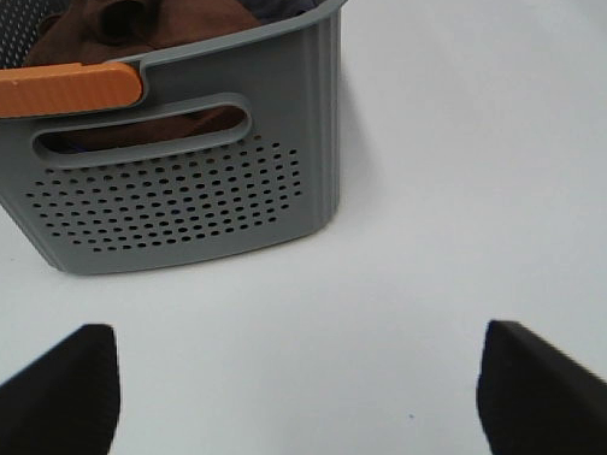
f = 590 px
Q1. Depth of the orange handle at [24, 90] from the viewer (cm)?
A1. 29.2 centimeters

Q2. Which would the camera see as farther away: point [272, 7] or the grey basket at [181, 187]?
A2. point [272, 7]

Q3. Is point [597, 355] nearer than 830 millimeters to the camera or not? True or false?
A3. true

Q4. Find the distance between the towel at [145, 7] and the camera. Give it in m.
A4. 0.431 meters

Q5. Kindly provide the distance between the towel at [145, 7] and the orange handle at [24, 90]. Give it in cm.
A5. 16.9 centimeters

